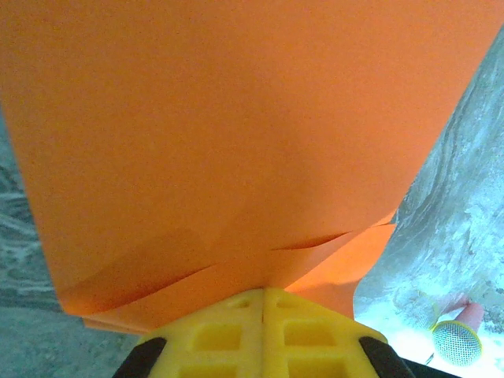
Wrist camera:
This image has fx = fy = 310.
[INFO] Camera frame vertical offset sign from the tool axis for the orange sheet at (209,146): Up
[INFO] the orange sheet side-to-side offset relative to the gripper: 1 centimeter to the left
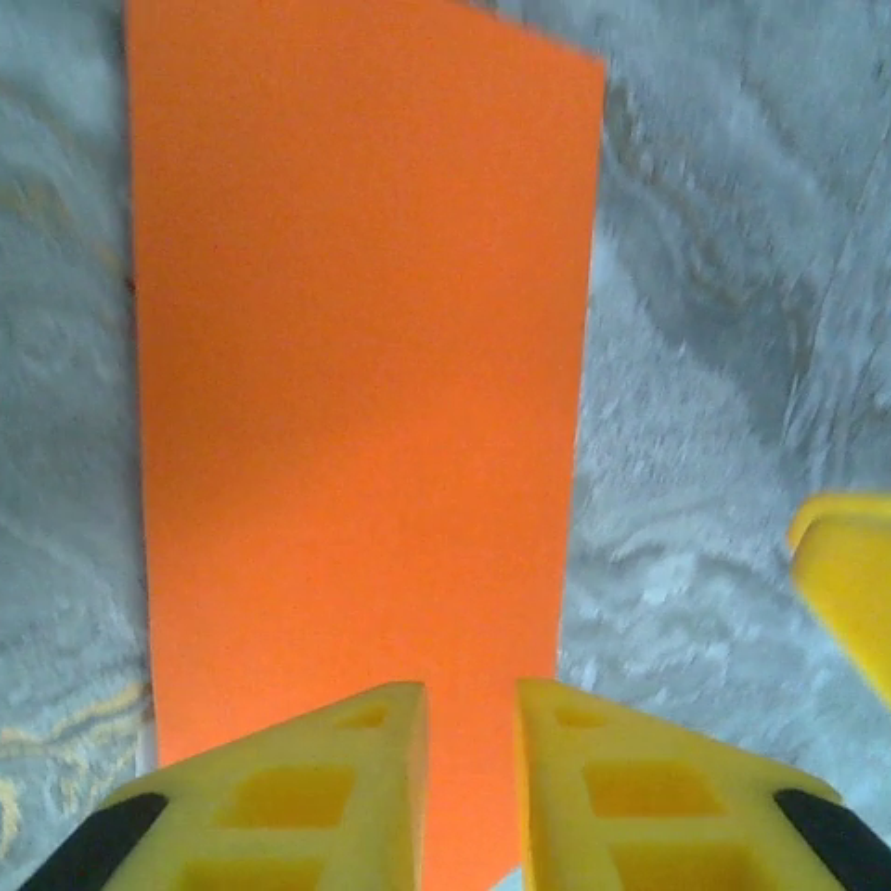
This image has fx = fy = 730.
[INFO] Camera frame vertical offset sign from the tool axis for the orange sheet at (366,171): Up
[INFO] the orange sheet side-to-side offset relative to the gripper: 2 centimeters to the left
